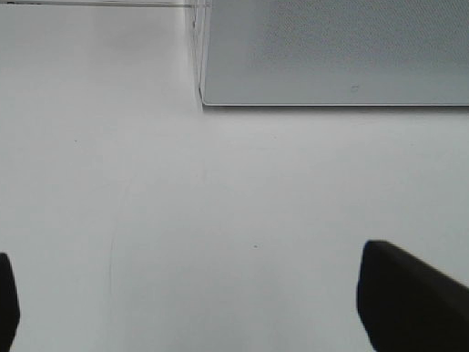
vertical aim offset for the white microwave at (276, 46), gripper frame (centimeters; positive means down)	-4.1
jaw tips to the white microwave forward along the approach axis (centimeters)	40.0
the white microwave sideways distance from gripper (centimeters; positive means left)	-9.9
